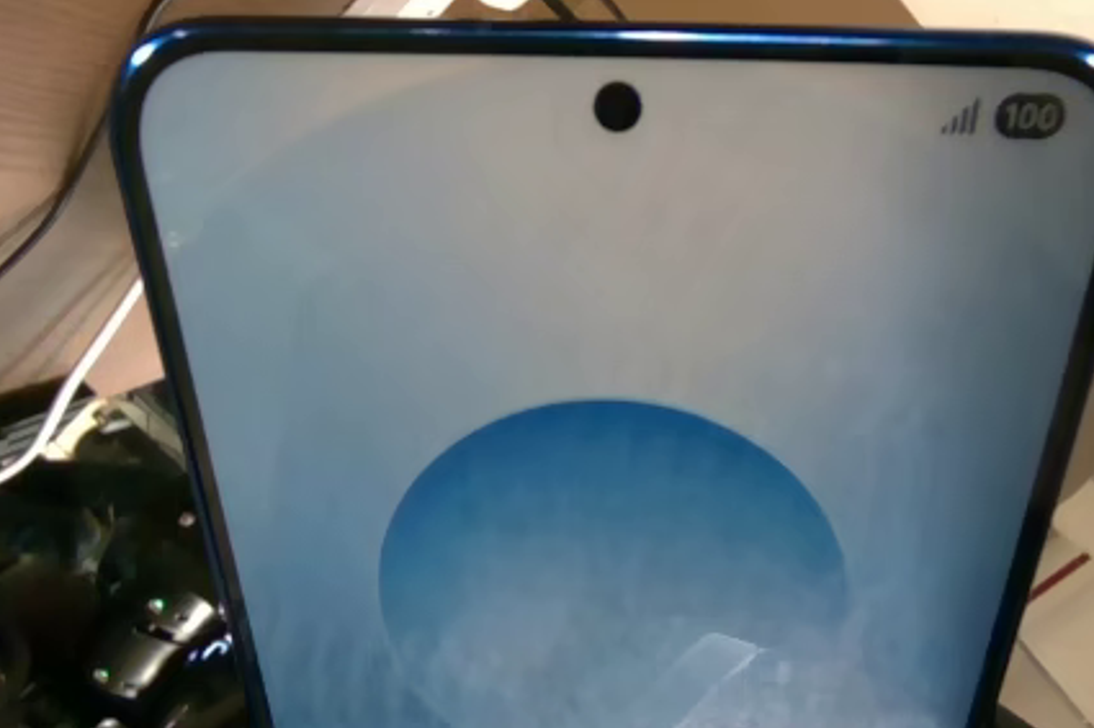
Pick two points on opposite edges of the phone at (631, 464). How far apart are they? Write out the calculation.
Physical size ≈ 7.6 cm
Endpoints: (194, 464), (1061, 464)
Apparent size = 1061 - 194 = 867 px
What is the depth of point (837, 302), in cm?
6.6
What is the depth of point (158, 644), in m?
0.457
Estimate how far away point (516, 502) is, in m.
0.075
